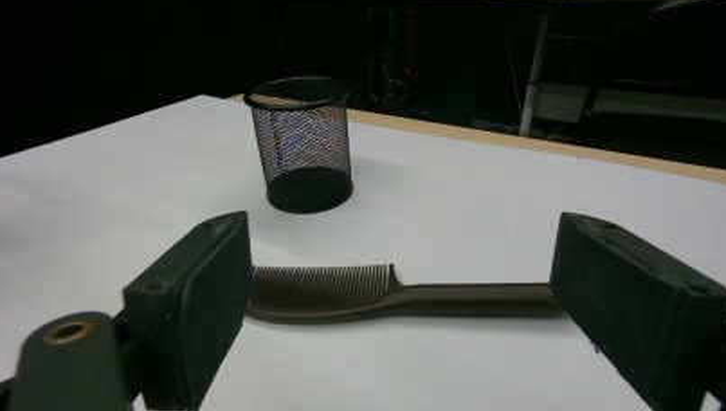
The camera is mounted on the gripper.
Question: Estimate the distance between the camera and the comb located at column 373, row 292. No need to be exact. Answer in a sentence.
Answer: The estimated depth of the comb located at column 373, row 292 from the camera is 246 mm.

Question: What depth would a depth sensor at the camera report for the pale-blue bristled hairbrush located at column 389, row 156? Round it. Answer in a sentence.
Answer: No pale-blue bristled hairbrush in view, so I can't say.

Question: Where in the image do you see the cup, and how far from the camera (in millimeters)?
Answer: column 301, row 141, 313 mm

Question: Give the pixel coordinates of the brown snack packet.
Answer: I don't see any brown snack packet in this image.

